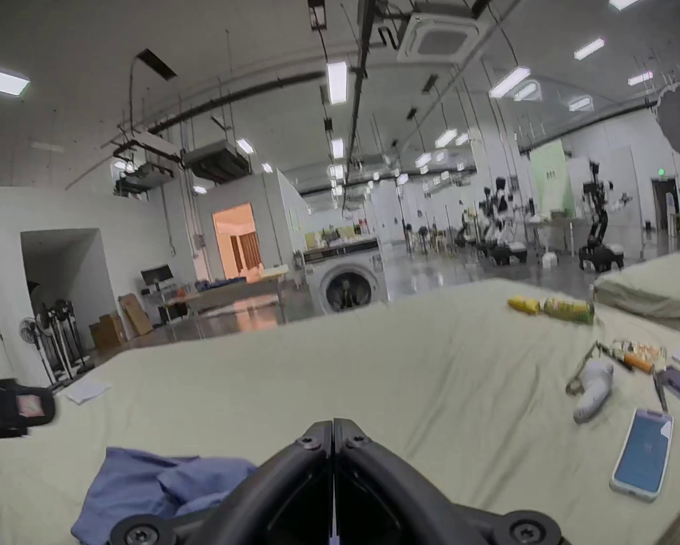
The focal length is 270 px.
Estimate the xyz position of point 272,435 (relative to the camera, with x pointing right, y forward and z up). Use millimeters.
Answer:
(-118, 408, -280)

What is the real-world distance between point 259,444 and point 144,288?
248.16 inches

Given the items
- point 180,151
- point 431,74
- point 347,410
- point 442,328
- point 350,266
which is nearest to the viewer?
point 347,410

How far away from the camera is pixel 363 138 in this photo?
8594 mm

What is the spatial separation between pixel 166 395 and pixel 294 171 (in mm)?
9192

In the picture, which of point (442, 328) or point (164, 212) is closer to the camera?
point (442, 328)

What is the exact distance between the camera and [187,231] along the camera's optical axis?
19.983ft

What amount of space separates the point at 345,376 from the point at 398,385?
0.134 meters

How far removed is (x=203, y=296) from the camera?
6.207 feet

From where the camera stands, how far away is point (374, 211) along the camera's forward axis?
798.0 cm

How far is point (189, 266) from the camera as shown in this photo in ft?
20.157

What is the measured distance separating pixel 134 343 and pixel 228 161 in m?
4.328

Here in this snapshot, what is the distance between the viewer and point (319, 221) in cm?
803.9

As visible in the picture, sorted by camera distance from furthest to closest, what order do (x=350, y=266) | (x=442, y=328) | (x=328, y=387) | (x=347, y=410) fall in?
(x=350, y=266) > (x=442, y=328) > (x=328, y=387) > (x=347, y=410)

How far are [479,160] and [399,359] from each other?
24.652ft

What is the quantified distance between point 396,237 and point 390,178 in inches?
71.79

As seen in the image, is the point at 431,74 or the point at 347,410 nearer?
the point at 347,410

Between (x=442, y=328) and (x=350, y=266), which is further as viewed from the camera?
(x=350, y=266)

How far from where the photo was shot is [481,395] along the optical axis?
40.3 centimetres

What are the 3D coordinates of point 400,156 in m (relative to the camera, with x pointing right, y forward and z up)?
(1.965, 8.469, 3.842)

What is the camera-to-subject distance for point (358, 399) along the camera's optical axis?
0.482 m

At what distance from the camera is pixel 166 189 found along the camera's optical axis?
594.7 cm

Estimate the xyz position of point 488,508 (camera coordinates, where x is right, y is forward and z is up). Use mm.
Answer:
(167, 194, -253)
